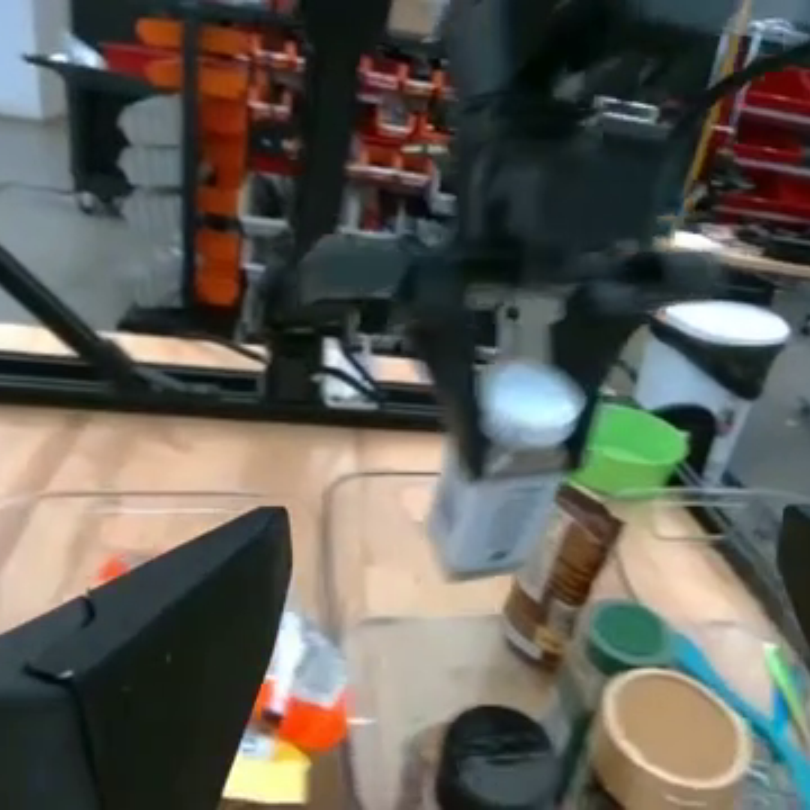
**Is the white cap seen at (532,397) small enough across to fit between gripper fingers set to 2 cm?**
no

**To reach the white cap seen at (532,397), which vertical direction in the picture must the green-lidded jar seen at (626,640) travel?**
up

**To get the green-lidded jar to the horizontal middle of the wrist-camera image, which way does it need to be moved sideways?**
left

